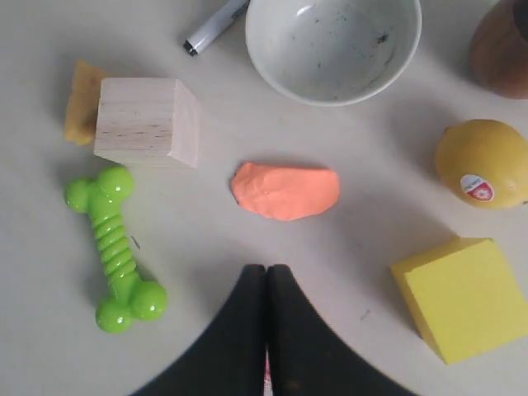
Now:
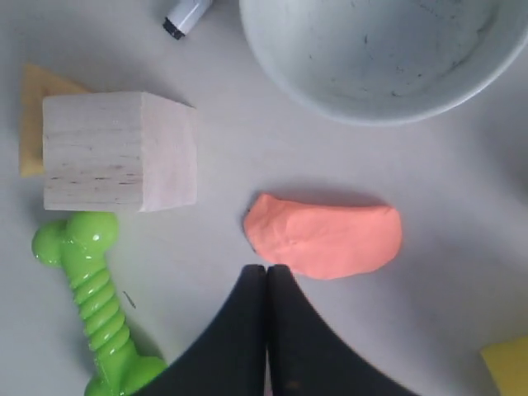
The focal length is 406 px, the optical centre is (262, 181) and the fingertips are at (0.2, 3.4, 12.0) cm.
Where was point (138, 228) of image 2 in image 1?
[148, 188]
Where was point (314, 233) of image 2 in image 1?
[281, 186]
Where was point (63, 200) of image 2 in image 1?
[109, 148]
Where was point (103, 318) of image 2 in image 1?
[116, 250]
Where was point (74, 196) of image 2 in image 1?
[118, 145]
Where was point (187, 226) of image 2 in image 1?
[188, 186]
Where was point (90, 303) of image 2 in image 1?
[107, 238]
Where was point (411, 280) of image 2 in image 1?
[344, 220]
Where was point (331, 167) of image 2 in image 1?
[293, 144]
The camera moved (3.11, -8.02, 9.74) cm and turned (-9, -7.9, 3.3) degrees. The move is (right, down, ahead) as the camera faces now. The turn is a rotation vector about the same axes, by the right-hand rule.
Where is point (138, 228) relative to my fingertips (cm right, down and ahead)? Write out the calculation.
Same point in image 1: (148, 188)
Lens distortion: small
Corrected for the turn = (148, 188) rotated by (9, 7.9, -3.3) degrees = (205, 129)
Shift in y = 129 - 228 = -99 px
Pixels from centre = 129 - 181 = -52 px
Depth = (focal length * move down - pixels from centre * move ahead) / shift = (406 * (-8.02) - (-52) * 9.74) / (-99) = (-3256.12 - (-506.48)) / (-99) = -2749.64 / (-99) = 27.8 cm
Right of the camera = (x - centre x) * depth / focal length = (138 - 262) * 27.8 / 406 = -8.5 cm
Down from the camera = (y - centre y) * depth / focal length = (228 - 181) * 27.8 / 406 = 3.2 cm
Offset = (right, down, depth) - fingertips = (-8.5, 3.2, 27.8) - (0.2, 3.4, 12.0) = (-8.7, -0.2, 15.8) cm
Between the fingers? no
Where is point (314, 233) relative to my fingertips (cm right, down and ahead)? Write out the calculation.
Same point in image 1: (281, 186)
Lens distortion: small
Corrected for the turn = (281, 186) rotated by (9, 7.9, -3.3) degrees = (337, 119)
Shift in y = 119 - 233 = -114 px
Pixels from centre = 119 - 181 = -62 px
Depth = (focal length * move down - pixels from centre * move ahead) / shift = (406 * (-8.02) - (-62) * 9.74) / (-114) = (-3256.12 - (-603.88)) / (-114) = -2652.24 / (-114) = 23.3 cm
Right of the camera = (x - centre x) * depth / focal length = (314 - 262) * 23.3 / 406 = 3.0 cm
Down from the camera = (y - centre y) * depth / focal length = (233 - 181) * 23.3 / 406 = 3.0 cm
Offset = (right, down, depth) - fingertips = (3.0, 3.0, 23.3) - (0.2, 3.4, 12.0) = (2.8, -0.4, 11.3) cm
Between the fingers? no
